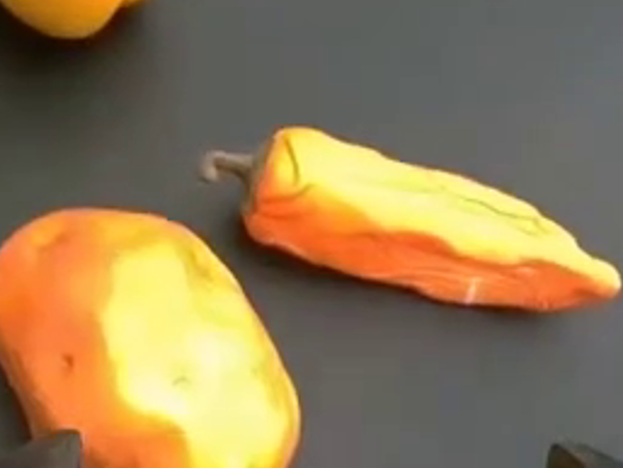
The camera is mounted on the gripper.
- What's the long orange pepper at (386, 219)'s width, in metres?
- 0.039 m
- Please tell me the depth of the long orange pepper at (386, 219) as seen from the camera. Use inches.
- 9.3 in
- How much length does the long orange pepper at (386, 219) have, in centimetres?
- 13.9 cm
